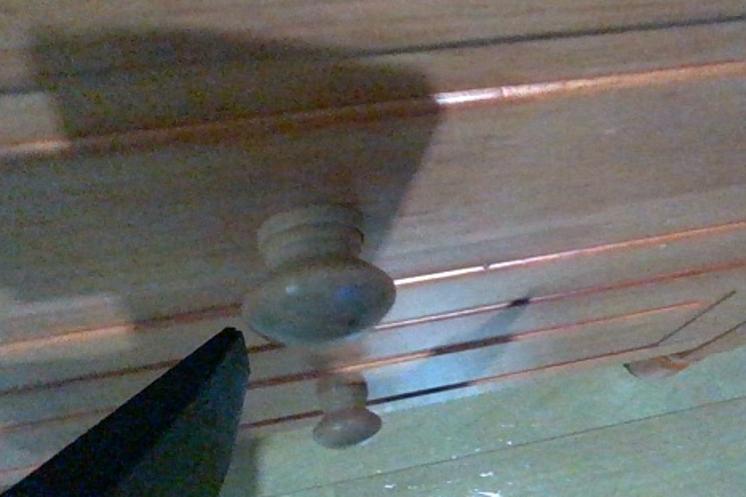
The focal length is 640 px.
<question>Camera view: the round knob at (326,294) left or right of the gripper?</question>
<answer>Left.</answer>
